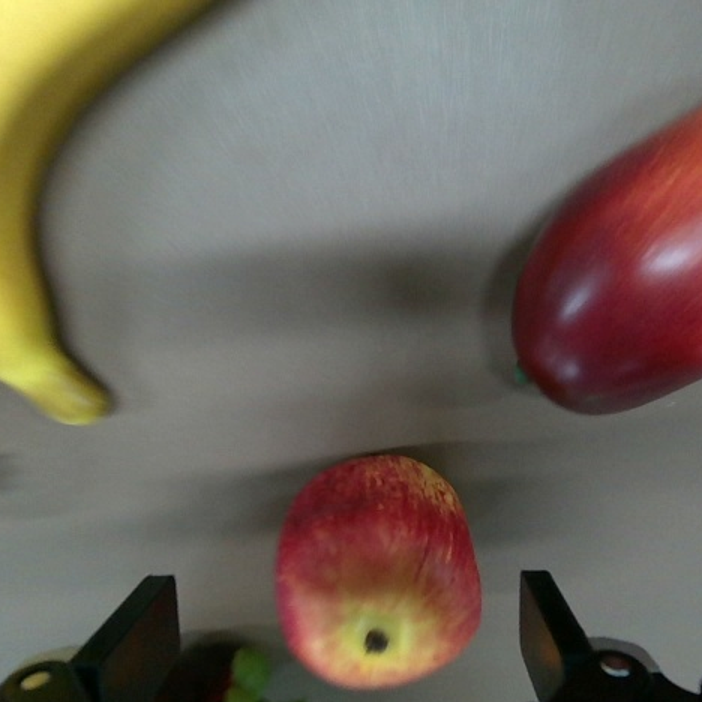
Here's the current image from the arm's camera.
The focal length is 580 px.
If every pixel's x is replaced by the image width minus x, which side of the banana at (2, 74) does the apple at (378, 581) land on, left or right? Left.
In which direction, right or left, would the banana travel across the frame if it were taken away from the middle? Left.
